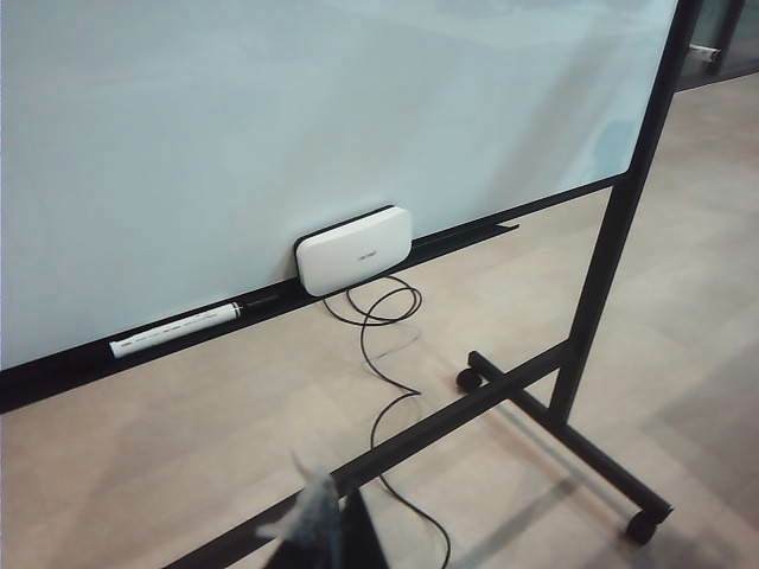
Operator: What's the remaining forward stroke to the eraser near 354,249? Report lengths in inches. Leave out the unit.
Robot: 16.3
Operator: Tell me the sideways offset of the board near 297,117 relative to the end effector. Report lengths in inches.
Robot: 2.9 to the left
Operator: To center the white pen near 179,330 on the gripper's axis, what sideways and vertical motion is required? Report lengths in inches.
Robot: 7.0 to the left; 7.2 down
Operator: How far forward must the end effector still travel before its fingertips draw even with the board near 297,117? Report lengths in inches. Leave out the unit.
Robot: 15.9
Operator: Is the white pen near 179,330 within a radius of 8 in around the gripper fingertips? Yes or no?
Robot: No.
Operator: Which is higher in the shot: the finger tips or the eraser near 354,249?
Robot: The eraser near 354,249.
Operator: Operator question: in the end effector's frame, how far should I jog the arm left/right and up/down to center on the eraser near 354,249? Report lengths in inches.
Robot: 1.2 to the left; 5.7 down
